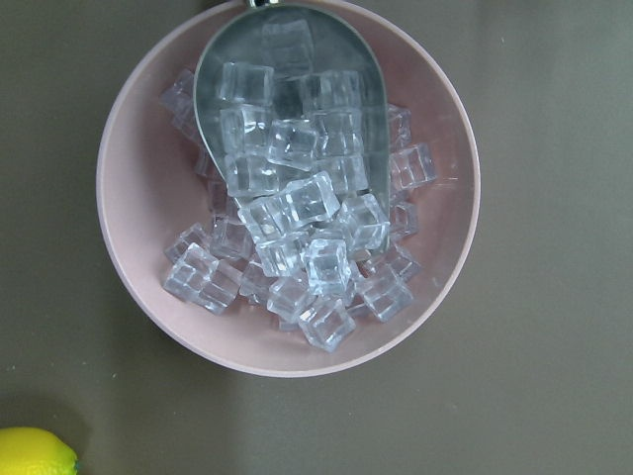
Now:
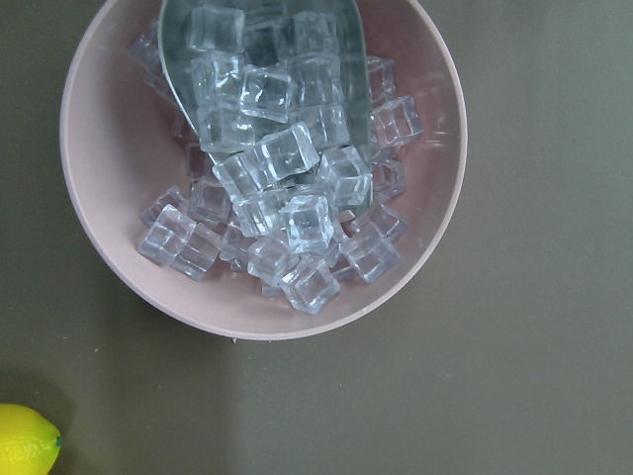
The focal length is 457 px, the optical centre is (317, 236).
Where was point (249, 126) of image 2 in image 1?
[273, 171]
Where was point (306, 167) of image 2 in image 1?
[327, 215]
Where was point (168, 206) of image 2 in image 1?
[193, 244]
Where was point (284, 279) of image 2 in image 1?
[302, 317]
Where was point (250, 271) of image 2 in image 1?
[269, 308]
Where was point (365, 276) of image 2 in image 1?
[379, 315]
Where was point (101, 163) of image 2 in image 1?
[131, 203]
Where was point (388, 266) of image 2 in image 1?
[401, 306]
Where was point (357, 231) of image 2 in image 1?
[372, 270]
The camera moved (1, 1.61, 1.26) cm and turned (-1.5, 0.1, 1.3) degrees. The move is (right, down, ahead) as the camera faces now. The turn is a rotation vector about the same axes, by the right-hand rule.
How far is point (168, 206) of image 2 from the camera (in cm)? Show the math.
Match in image 1: (193, 244)
Lens distortion: small
With the camera's turn undone = (193, 244) rotated by (1.5, -0.1, -1.3) degrees = (192, 235)
Disparity in y = 235 - 206 = 29 px
Pixels from centre = 235 - 236 = -1 px
Depth = (focal length * move down - pixels from centre * move ahead) / disparity = (457 * 1.61 - (-1) * 1.26) / 29 = (735.77 - (-1.26)) / 29 = 737.03 / 29 = 25.4 cm
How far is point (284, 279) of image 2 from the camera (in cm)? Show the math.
Match in image 1: (302, 317)
Lens distortion: small
With the camera's turn undone = (302, 317) rotated by (1.5, -0.1, -1.3) degrees = (303, 305)
Disparity in y = 305 - 279 = 26 px
Pixels from centre = 305 - 236 = 69 px
Depth = (focal length * move down - pixels from centre * move ahead) / disparity = (457 * 1.61 - 69 * 1.26) / 26 = (735.77 - 86.94) / 26 = 648.83 / 26 = 25.0 cm
